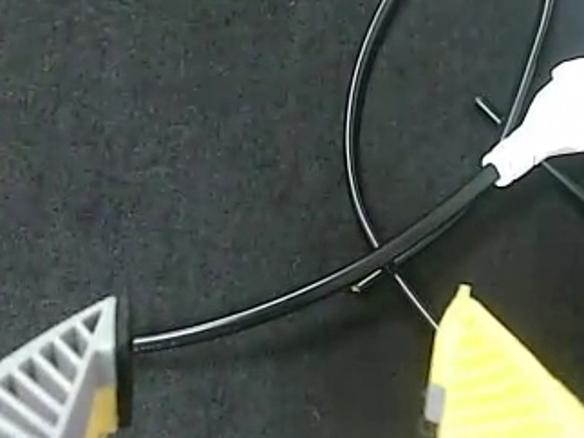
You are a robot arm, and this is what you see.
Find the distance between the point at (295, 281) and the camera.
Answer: 0.216 m
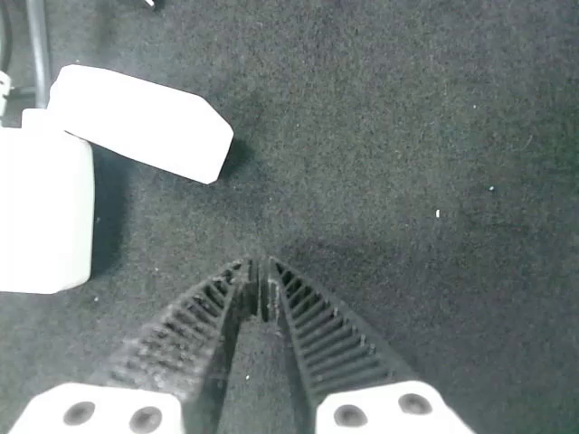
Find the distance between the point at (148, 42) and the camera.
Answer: 0.159 m
